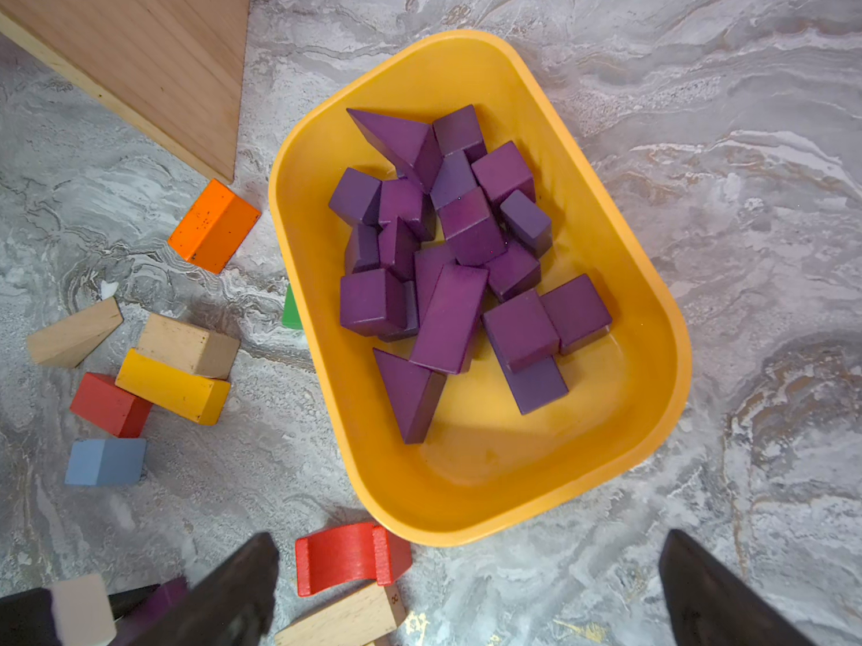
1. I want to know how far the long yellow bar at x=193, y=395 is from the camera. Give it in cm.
27.8cm
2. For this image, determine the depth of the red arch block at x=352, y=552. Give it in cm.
22.8cm
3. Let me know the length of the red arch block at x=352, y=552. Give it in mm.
64mm
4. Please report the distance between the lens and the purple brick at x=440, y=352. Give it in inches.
8.5in
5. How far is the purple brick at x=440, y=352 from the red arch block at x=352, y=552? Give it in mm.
123mm
